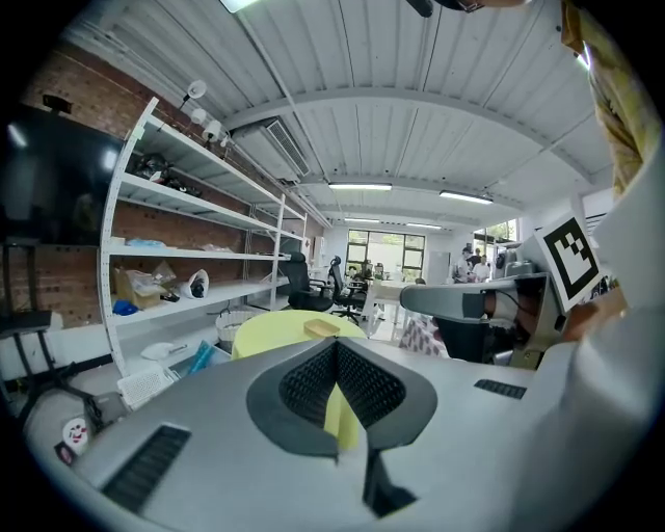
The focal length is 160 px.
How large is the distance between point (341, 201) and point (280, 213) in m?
2.966

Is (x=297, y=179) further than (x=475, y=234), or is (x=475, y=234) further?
(x=475, y=234)

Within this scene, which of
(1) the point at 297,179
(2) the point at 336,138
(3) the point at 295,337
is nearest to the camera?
(3) the point at 295,337

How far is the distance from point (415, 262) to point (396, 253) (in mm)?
854

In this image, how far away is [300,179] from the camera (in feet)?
10.967

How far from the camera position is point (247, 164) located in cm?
220.4

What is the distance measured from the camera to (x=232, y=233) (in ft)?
7.097

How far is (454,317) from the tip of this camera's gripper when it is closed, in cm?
9.8

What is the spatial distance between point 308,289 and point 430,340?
6.376 ft

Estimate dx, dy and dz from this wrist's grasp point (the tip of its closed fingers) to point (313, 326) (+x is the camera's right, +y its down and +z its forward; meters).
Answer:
(-0.099, 0.278, 0.644)

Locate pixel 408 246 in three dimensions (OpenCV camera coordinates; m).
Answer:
(3.091, -0.575, 5.895)

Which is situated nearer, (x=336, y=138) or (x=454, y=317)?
(x=454, y=317)

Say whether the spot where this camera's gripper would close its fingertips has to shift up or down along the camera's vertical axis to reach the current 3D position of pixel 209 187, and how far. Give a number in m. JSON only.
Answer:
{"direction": "up", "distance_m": 0.996}

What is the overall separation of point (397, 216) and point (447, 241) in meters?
2.883

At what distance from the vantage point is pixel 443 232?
578.1 cm

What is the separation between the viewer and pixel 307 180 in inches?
130.82

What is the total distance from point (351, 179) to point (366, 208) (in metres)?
2.029

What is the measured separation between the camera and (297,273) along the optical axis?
7.695ft

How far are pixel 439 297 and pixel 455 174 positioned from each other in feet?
11.758

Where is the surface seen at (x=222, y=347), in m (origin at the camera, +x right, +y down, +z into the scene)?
(-1.021, 0.815, 1.197)

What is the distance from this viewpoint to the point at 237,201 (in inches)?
84.23

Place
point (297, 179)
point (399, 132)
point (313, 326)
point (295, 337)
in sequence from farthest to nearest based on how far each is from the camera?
1. point (297, 179)
2. point (399, 132)
3. point (313, 326)
4. point (295, 337)

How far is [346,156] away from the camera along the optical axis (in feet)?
8.228

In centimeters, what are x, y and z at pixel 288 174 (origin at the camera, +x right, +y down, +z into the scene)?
(-80.7, -163.5, 267.3)

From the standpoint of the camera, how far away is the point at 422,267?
5887 millimetres

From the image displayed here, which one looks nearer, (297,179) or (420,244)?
(297,179)

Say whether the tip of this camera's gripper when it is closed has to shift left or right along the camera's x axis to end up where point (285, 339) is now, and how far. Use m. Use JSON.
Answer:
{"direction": "left", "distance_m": 0.206}
